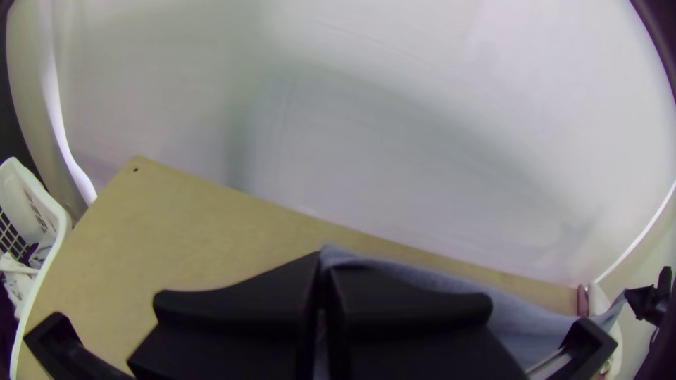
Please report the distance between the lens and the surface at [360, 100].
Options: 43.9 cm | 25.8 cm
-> 25.8 cm
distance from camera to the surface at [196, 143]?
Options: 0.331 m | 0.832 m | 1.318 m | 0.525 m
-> 0.331 m
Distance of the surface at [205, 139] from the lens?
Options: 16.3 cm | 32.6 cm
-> 32.6 cm
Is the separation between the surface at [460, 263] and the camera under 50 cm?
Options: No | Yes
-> Yes
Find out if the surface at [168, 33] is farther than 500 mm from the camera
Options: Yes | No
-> No
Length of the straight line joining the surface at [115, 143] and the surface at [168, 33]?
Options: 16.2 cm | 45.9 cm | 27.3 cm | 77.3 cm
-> 27.3 cm
